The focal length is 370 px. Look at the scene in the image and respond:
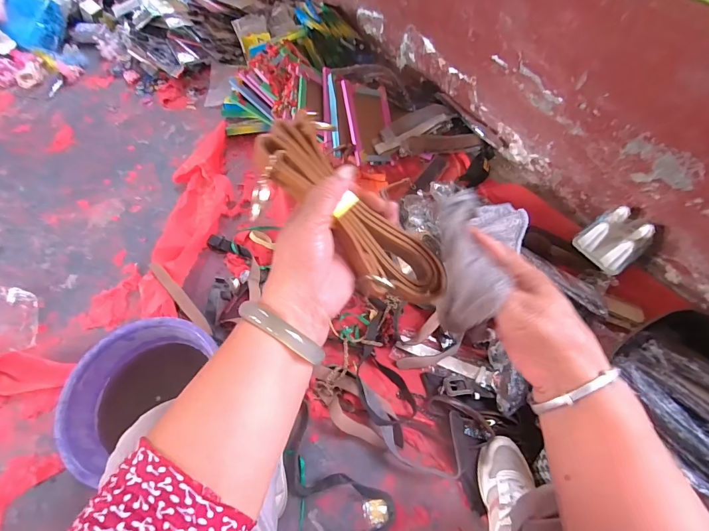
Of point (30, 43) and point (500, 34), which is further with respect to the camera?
point (30, 43)

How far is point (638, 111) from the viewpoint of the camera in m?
0.768

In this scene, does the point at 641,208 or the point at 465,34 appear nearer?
the point at 641,208

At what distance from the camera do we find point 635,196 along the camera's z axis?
0.867 meters

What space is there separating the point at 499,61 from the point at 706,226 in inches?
23.39

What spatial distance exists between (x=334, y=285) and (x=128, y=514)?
19.0 centimetres

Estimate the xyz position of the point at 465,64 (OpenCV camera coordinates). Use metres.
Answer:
(0.311, -0.561, 1.046)

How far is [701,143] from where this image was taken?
0.710 metres

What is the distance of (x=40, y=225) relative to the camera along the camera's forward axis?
100.3 centimetres

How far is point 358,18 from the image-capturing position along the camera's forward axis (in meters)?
1.320

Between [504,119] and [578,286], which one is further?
[504,119]

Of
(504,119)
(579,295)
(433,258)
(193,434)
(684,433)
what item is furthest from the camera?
(504,119)

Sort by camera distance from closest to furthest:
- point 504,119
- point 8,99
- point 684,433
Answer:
point 684,433, point 504,119, point 8,99

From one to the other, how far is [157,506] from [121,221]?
954 millimetres

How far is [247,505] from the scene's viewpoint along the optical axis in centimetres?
25.2

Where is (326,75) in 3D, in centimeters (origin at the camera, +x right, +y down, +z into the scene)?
(-7.7, -51.6, 102.0)

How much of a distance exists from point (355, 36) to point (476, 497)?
1453mm

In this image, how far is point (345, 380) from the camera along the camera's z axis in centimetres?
76.7

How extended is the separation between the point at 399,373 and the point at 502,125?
2.446 ft

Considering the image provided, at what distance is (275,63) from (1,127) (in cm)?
91.4

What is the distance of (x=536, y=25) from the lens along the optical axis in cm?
84.1

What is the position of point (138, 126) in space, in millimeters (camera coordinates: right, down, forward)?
(-685, -441, 1188)

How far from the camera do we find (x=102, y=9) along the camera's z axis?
140.8cm
